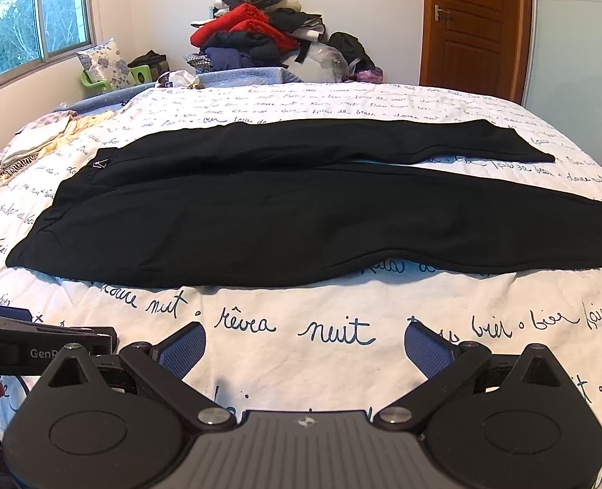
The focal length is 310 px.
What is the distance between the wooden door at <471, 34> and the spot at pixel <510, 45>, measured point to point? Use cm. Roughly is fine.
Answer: Roughly 38 cm.
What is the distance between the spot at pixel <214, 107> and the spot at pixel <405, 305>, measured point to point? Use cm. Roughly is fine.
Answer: Roughly 62 cm.
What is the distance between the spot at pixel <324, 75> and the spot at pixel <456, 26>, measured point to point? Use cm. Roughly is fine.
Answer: Roughly 123 cm.
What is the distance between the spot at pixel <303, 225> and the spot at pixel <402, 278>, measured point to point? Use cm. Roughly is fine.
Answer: Roughly 10 cm.
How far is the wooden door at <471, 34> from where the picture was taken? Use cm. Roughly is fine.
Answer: Depth: 179 cm.
